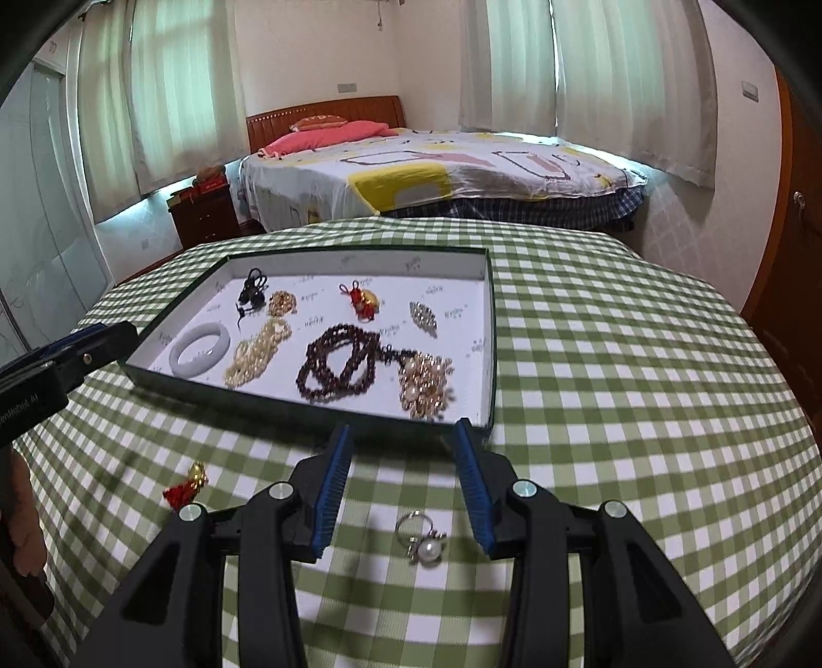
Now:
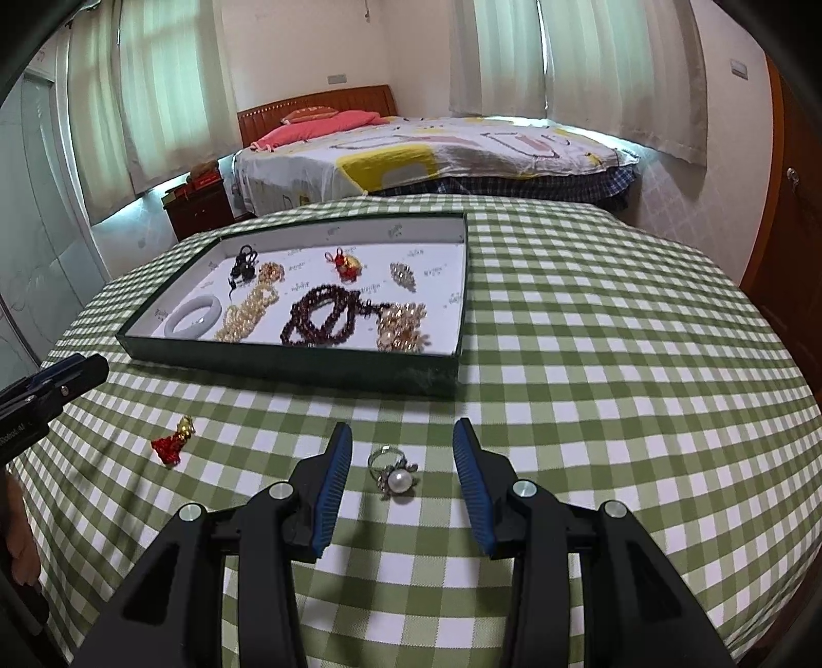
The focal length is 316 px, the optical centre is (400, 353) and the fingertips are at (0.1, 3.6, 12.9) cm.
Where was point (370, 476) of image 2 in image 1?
[398, 542]
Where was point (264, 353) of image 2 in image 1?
[283, 407]
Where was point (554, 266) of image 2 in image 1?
[573, 308]
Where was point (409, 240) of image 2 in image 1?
[427, 274]
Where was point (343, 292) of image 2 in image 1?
[361, 334]
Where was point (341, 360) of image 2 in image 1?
[368, 424]
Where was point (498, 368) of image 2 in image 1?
[522, 426]
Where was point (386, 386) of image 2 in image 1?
[410, 446]
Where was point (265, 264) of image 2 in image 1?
[276, 293]
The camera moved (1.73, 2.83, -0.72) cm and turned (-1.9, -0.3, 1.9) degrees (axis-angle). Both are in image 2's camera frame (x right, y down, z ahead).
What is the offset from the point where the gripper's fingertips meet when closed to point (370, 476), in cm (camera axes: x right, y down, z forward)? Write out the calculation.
Match in image 1: (398, 542)
Lens distortion: too large to triangulate
Depth by eye ≈ 15.0 cm
Right of the camera ≈ -1.5 cm
Down from the camera ≈ 6.2 cm
From the fingertips = (right, down, depth) − fingertips = (-1.5, 6.2, 15.0) − (0.1, 3.6, 12.9) = (-1.6, 2.6, 2.1) cm
Would the fingertips close on that exact spot? no
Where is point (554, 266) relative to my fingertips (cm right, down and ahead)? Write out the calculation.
Match in image 1: (573, 308)
Lens distortion: too large to triangulate
Depth by eye ≈ 27.7 cm
Right of the camera ≈ 15.2 cm
Down from the camera ≈ -8.6 cm
From the fingertips = (right, down, depth) − fingertips = (15.2, -8.6, 27.7) − (0.1, 3.6, 12.9) = (15.1, -12.2, 14.8) cm
Would the fingertips close on that exact spot? no
